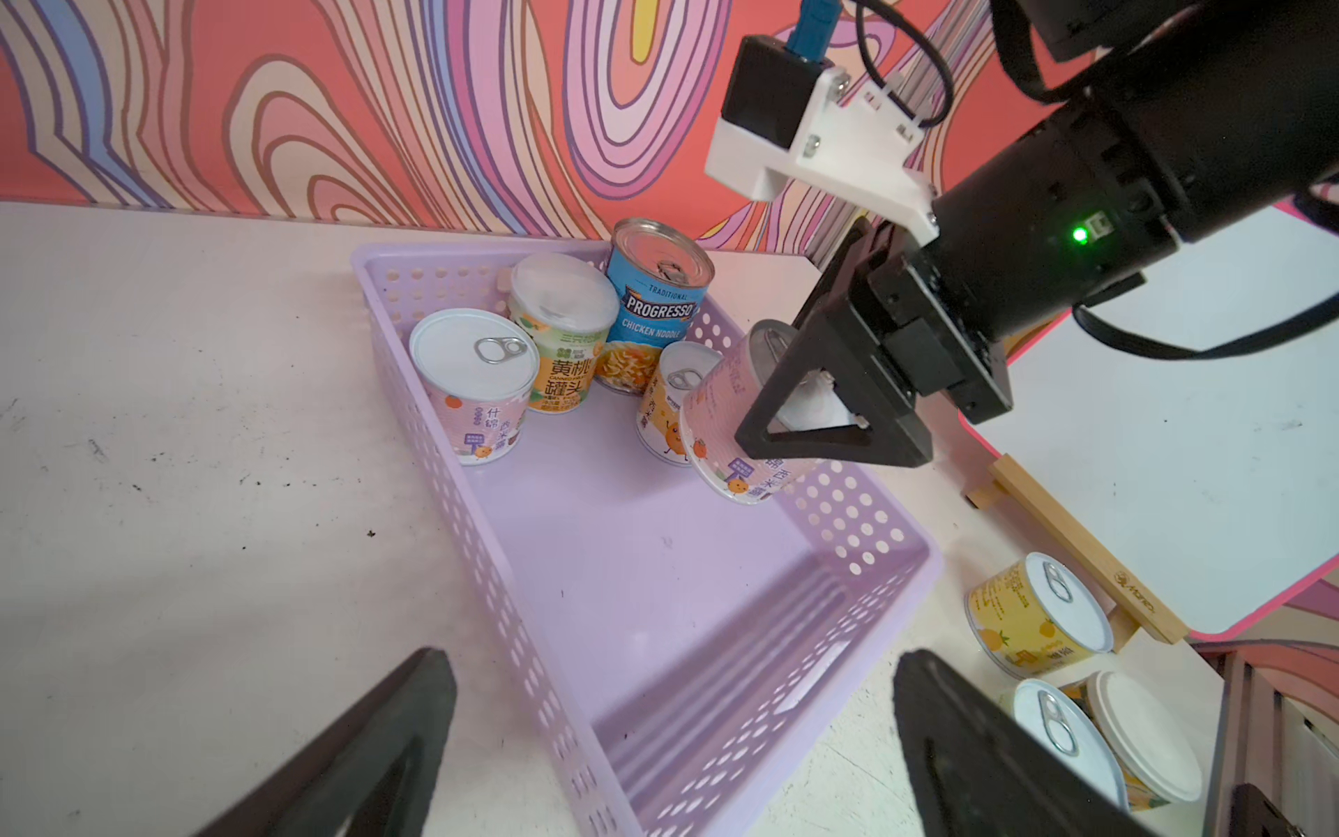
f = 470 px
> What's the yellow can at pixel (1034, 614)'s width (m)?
Approx. 0.096 m.
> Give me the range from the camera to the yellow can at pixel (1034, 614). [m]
Approx. 0.352 m.
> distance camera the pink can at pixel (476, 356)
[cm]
Approx. 28.7 cm.
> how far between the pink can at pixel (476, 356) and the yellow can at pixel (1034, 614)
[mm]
Approx. 435 mm.
